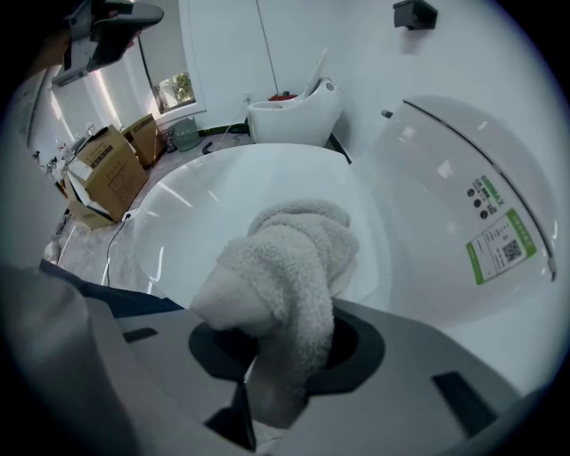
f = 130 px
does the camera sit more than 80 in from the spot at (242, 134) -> no
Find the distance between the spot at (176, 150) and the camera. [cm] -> approximately 124.7 cm
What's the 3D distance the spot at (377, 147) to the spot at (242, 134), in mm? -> approximately 1618 mm
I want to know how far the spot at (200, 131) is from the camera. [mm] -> approximately 1314 mm
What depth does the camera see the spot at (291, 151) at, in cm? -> approximately 26.5 cm
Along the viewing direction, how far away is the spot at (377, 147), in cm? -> approximately 25.7 cm
